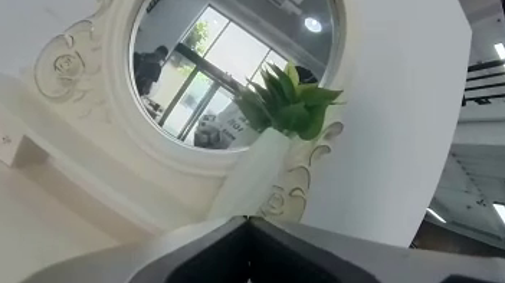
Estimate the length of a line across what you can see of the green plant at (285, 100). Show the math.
True size ~ 10.1 cm
Endpoints: (270, 128), (300, 75)
Apparent size = sqrt((300 - 270)**2 + (128 - 75)**2) = 61 px
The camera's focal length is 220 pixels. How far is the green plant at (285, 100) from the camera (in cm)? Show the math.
Depth = focal length * true size / apparent size = 220 * 10.1 / 61 = 36.4 cm
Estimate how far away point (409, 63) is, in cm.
57.3
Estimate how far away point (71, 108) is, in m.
0.370
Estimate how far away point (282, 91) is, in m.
0.342
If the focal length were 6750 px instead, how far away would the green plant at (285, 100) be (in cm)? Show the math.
Depth = focal length * true size / apparent size = 6750 * 10.1 / 61 = 1117.6 cm
